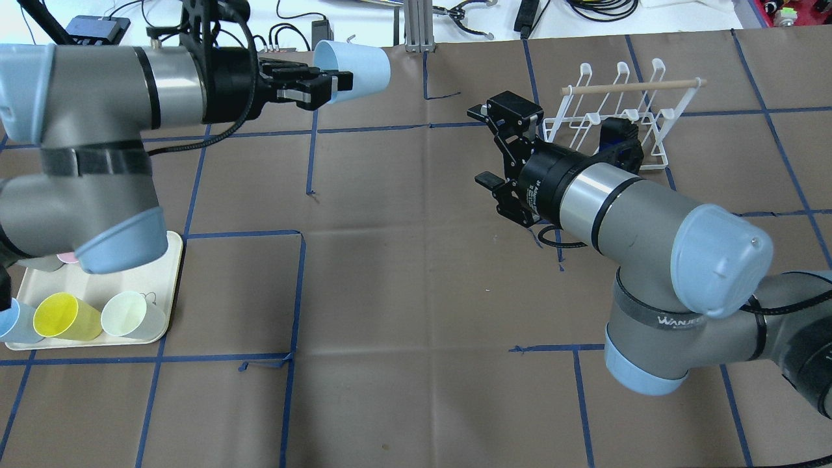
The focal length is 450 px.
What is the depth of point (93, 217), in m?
0.387
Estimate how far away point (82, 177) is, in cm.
38.0
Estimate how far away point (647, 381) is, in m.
0.416
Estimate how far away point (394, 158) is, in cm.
95.2
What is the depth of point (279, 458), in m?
0.730
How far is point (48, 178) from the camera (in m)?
0.391
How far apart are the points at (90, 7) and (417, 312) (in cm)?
134.5
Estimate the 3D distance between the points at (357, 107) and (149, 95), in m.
0.642
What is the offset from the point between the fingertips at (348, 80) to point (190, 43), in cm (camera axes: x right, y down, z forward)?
-13.0, 1.0, -13.5
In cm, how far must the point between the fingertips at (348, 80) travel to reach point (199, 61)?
18.8
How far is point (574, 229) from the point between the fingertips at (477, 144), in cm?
19.9
